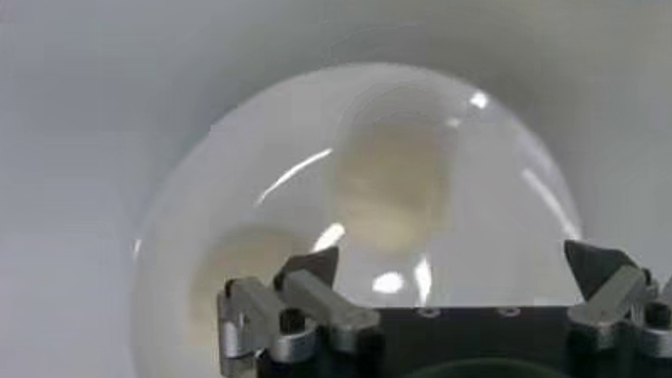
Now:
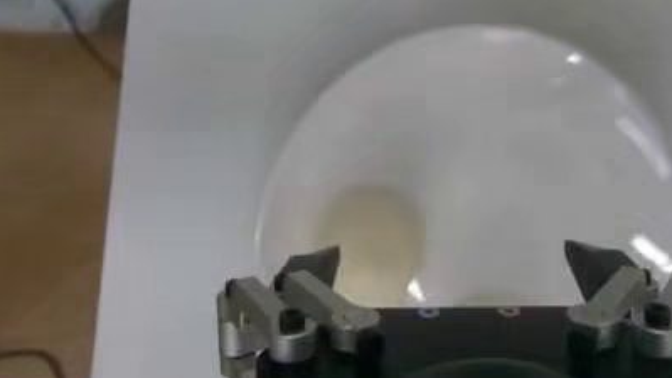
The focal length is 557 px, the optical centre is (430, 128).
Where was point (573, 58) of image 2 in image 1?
[475, 96]
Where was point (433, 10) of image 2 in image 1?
[335, 40]
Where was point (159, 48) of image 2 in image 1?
[26, 61]
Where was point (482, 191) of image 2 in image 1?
[377, 229]
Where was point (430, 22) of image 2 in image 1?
[331, 52]
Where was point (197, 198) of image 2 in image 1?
[62, 227]
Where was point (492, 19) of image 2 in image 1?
[397, 52]
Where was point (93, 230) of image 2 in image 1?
out of view
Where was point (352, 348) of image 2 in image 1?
on the gripper
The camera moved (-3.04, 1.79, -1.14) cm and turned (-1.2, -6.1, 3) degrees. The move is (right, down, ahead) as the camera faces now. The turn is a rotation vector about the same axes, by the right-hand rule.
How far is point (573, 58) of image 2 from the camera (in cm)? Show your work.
Match in image 1: (475, 96)
Lens distortion: small
With the camera's turn undone = (475, 96) rotated by (1.2, 6.1, -3) degrees = (533, 80)
Parallax in x = 533 - 573 = -40 px
Pixels from centre = 533 - 430 = 103 px
Depth = (focal length * move right - pixels from centre * move ahead) / parallax = (557 * (-3.04) - 103 * (-1.14)) / (-40) = (-1693.28 - (-117.42)) / (-40) = -1575.86 / (-40) = 39.4 cm
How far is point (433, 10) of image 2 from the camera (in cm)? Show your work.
Match in image 1: (335, 40)
Lens distortion: small
With the camera's turn undone = (335, 40) rotated by (1.2, 6.1, -3) degrees = (390, 33)
Parallax in x = 390 - 433 = -43 px
Pixels from centre = 390 - 430 = -40 px
Depth = (focal length * move right - pixels from centre * move ahead) / parallax = (557 * (-3.04) - (-40) * (-1.14)) / (-43) = (-1693.28 - 45.6) / (-43) = -1738.88 / (-43) = 40.4 cm
